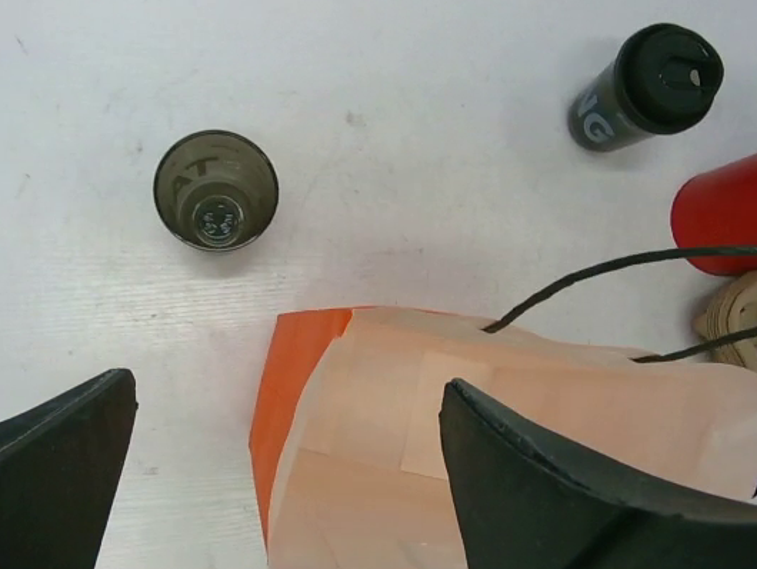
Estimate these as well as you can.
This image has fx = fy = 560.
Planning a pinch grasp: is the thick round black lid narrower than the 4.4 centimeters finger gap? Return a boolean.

False

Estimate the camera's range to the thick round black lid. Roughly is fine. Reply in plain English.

Roughly 45 centimeters.

